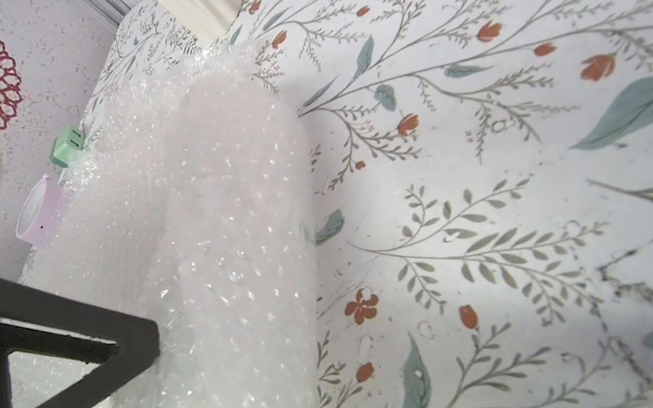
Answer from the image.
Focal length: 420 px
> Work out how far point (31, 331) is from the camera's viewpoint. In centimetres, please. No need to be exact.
About 12cm.
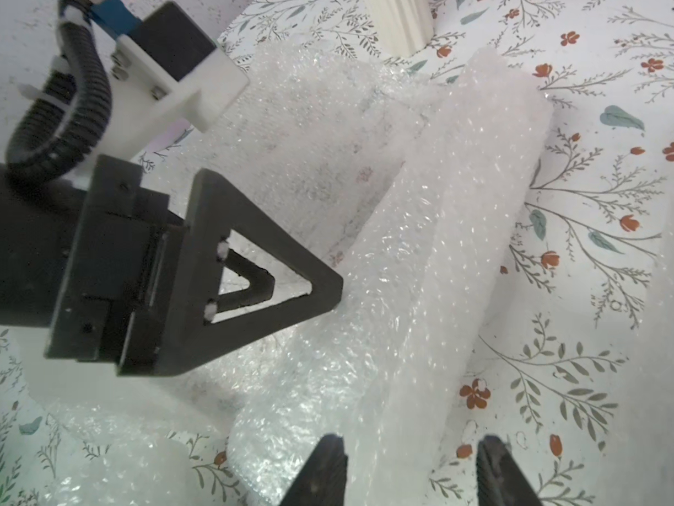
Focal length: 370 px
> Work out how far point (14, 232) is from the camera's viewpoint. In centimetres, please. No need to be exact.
About 15cm.
